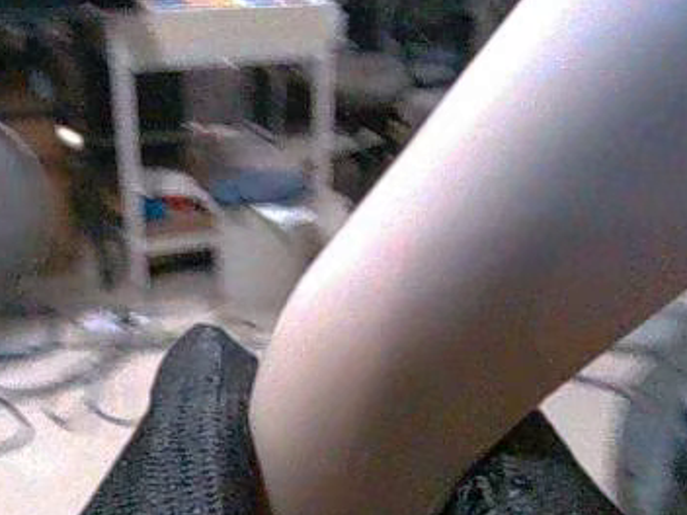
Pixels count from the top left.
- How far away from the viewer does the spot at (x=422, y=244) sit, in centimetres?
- Approximately 6.6 centimetres.
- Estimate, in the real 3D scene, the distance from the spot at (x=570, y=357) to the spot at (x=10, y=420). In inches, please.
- Best guess: 55.9 inches.
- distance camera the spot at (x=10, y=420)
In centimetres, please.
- I'd say 132.5 centimetres.
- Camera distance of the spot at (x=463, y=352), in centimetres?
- About 6.5 centimetres.
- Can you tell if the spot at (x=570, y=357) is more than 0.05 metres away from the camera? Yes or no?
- Yes.
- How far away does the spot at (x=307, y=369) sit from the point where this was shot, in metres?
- 0.070 metres.
